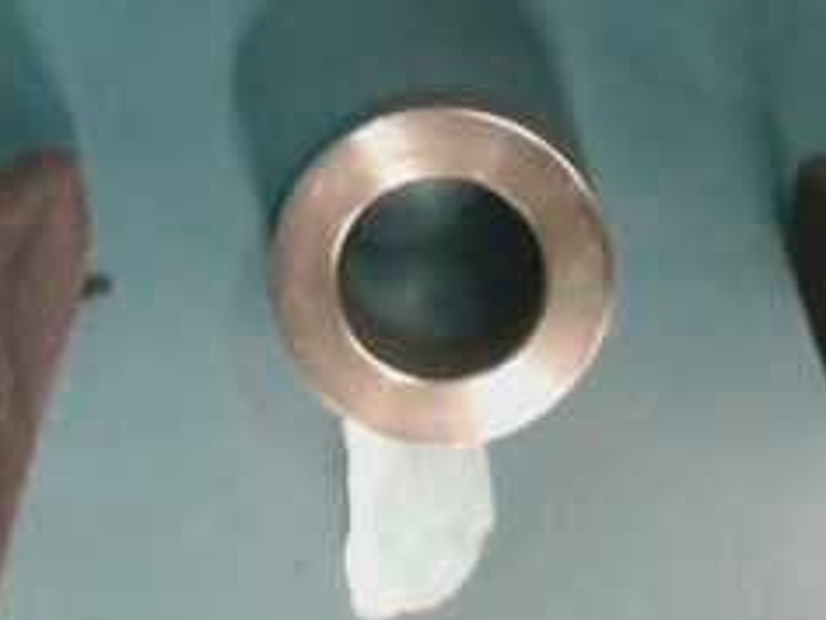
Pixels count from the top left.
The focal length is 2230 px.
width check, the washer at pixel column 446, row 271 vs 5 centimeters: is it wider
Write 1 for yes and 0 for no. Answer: 0
